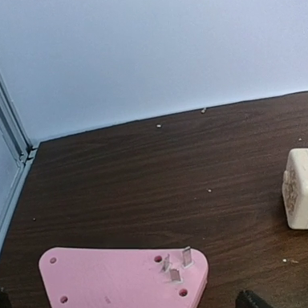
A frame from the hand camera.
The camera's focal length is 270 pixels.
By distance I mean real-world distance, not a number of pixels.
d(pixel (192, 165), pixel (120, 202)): 9.7 cm.
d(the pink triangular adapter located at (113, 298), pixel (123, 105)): 34.4 cm.
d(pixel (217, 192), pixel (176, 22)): 26.9 cm.
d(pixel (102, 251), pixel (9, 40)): 36.4 cm.
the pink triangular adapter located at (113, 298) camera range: 16.6 cm.
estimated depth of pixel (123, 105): 45.6 cm.
